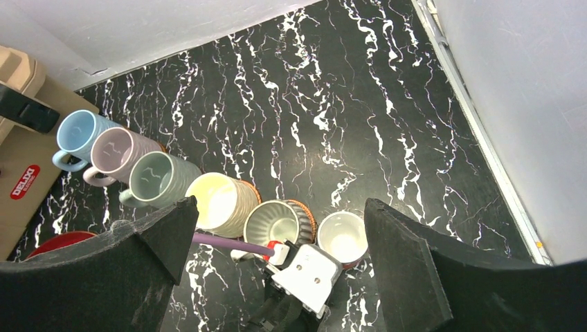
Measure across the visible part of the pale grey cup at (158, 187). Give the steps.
Physical span ~ 9.0 cm
Edge pixels: (150, 205), (174, 156)
Apparent span = sqrt((174 - 150)**2 + (205 - 156)**2) = 55 px
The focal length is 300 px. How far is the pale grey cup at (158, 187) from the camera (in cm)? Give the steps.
Depth = focal length * physical span / apparent span = 300 * 9.0 / 55 = 49.1 cm
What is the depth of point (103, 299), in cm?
7.7
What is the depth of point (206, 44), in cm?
70.2
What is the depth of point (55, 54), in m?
0.693
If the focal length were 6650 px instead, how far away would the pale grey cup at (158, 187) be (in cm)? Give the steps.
Depth = focal length * physical span / apparent span = 6650 * 9.0 / 55 = 1088.2 cm
